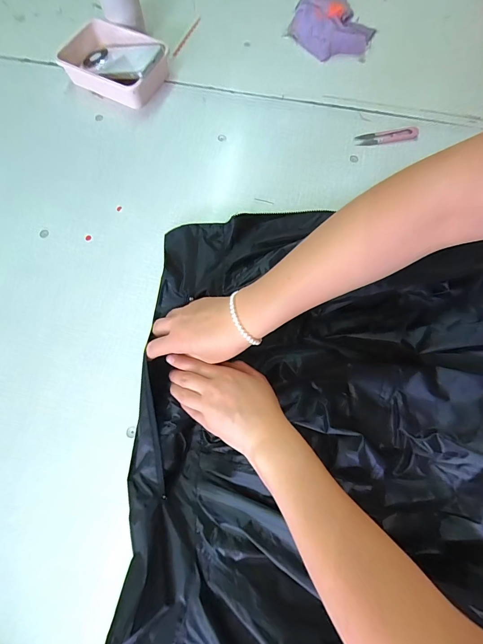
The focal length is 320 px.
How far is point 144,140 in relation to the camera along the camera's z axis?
0.542 metres

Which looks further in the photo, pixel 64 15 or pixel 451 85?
pixel 451 85

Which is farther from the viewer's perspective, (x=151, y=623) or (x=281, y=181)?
(x=281, y=181)

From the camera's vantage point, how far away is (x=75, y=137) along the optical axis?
0.558 metres

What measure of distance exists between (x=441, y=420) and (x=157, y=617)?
0.368 meters

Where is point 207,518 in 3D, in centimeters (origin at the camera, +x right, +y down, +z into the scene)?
(-3.9, 22.1, 36.5)

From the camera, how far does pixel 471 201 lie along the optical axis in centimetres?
23.8

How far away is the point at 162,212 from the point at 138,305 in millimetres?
158

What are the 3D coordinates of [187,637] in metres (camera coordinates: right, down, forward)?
(-0.054, 0.318, 0.326)

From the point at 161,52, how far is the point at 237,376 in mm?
559

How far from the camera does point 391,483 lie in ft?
1.231

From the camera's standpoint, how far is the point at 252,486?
36.5cm

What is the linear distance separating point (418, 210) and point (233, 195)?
31.6cm

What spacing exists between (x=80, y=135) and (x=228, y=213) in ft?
1.011

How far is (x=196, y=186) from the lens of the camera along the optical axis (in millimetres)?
510

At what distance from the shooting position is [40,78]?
0.605m

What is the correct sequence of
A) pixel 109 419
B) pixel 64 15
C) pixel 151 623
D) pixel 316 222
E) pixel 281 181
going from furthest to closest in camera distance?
1. pixel 64 15
2. pixel 281 181
3. pixel 316 222
4. pixel 109 419
5. pixel 151 623

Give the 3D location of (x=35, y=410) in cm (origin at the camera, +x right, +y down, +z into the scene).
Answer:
(-26.3, 11.2, 41.3)

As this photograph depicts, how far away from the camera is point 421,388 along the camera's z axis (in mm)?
393

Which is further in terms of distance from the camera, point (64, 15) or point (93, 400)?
point (64, 15)

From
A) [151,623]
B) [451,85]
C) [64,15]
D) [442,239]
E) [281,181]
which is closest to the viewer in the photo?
[442,239]

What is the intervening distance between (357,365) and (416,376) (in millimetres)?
70

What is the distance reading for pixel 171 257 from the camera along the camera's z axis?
0.449 meters
